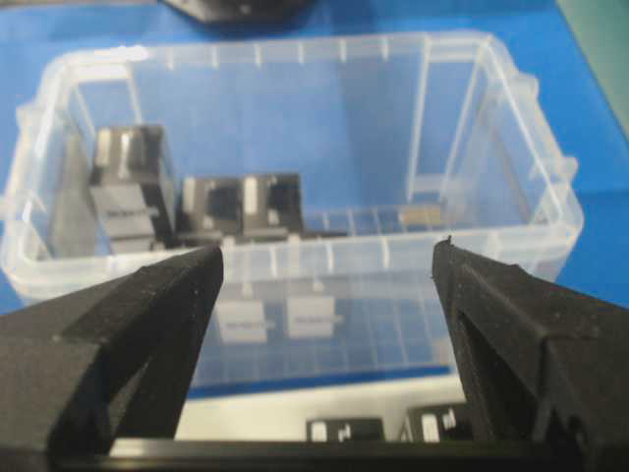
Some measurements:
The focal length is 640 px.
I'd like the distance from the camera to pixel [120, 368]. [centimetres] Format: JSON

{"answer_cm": 9.8}

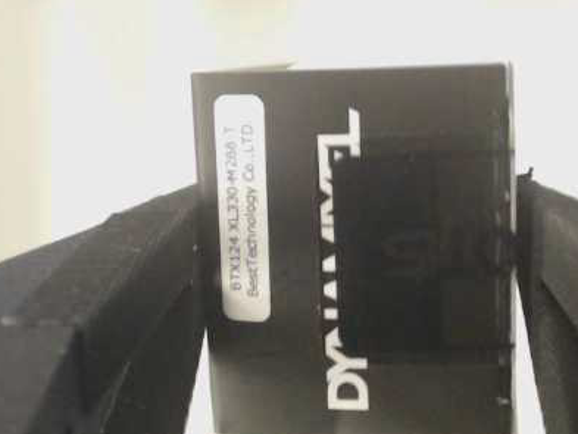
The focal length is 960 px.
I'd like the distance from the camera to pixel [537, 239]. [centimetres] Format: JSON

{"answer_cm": 13.3}

